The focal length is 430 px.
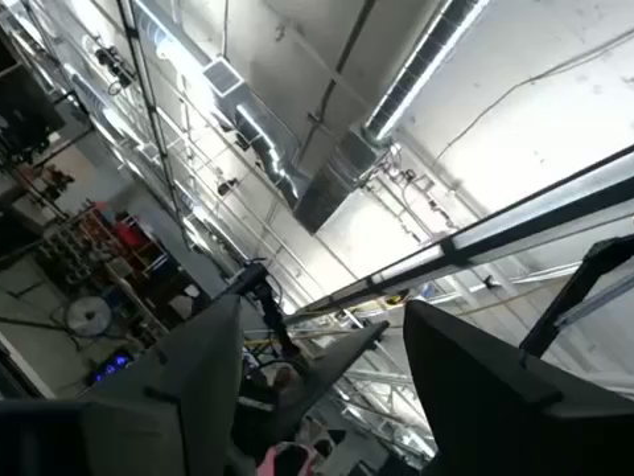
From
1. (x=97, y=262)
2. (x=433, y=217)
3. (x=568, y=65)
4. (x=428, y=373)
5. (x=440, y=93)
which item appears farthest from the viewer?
(x=97, y=262)

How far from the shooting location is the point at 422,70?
2.23m

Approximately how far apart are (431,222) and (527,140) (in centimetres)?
105.9

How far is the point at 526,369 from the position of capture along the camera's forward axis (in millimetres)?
72

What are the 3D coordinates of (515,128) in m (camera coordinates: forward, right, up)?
(2.486, 1.119, 0.616)

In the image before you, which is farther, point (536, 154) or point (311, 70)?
point (311, 70)

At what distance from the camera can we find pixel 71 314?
13.861 feet

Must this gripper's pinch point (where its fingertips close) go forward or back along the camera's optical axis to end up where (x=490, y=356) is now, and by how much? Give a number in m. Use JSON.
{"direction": "back", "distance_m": 0.034}

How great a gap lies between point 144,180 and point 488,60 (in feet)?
14.19

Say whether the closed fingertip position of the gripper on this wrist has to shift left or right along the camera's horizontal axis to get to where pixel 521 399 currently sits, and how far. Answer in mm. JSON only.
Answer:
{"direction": "right", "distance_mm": 26}

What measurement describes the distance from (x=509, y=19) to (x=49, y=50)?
16.624 feet

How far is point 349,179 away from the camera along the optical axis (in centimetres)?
326.0

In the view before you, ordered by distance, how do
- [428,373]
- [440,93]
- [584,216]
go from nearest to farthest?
1. [428,373]
2. [584,216]
3. [440,93]

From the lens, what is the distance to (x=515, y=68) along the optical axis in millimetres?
2275

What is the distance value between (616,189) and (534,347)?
0.90m

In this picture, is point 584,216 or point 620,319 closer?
point 584,216

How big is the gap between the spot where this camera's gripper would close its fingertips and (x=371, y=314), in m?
4.95

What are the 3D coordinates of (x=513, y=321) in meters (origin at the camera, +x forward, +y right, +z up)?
(3.481, 1.552, -0.668)

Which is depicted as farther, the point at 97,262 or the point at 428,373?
the point at 97,262

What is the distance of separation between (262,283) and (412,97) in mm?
1670

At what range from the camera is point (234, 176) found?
539.0cm

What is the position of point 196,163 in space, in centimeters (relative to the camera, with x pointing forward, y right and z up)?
(549.3, -158.0, 97.2)

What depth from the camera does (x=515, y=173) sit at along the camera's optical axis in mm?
2658

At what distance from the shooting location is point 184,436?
6.1 cm

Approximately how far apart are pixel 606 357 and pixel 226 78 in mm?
3691

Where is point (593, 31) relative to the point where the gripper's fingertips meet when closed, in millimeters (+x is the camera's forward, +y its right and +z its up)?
(1840, 1210, 929)

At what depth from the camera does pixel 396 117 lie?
2.63m
